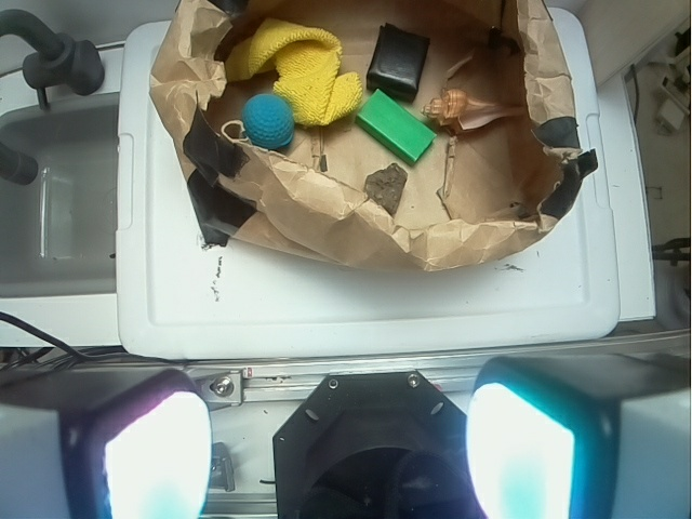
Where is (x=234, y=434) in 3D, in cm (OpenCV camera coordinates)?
(-7.7, 13.7, 28.4)

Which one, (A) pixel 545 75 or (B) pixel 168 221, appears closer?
(A) pixel 545 75

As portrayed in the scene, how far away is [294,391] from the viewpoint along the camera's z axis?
28.6 cm

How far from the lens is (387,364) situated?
0.289m

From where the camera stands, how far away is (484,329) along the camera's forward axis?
0.960 feet

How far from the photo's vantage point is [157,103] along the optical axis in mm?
214

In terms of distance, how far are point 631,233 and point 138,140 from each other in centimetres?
44.3

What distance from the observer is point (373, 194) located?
0.275m

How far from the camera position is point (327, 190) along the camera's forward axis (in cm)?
18.8

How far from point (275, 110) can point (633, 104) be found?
1.095ft

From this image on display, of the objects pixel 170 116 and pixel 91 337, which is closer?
pixel 170 116

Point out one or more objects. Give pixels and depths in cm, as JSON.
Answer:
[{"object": "paper wall", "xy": [325, 211], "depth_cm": 18.8}, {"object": "rock", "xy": [386, 186], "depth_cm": 27.4}]

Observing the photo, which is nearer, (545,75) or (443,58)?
(545,75)

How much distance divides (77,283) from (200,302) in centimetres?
11.7

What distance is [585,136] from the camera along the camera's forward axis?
11.93 inches

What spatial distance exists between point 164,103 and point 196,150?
1.81 inches

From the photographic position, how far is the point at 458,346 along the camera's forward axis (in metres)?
0.292

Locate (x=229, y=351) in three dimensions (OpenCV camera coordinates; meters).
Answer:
(-0.080, 0.071, 0.287)
